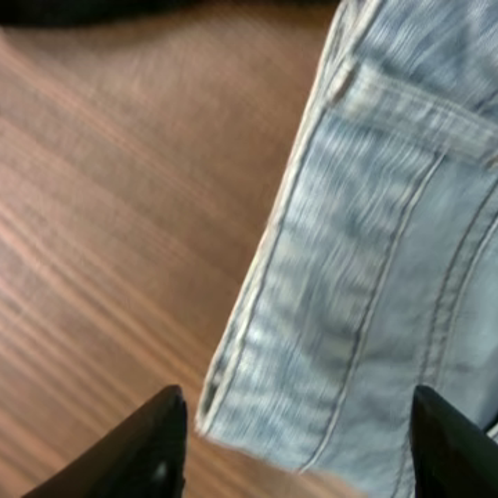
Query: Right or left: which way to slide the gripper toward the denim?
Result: right
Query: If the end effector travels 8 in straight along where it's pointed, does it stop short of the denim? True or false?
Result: false
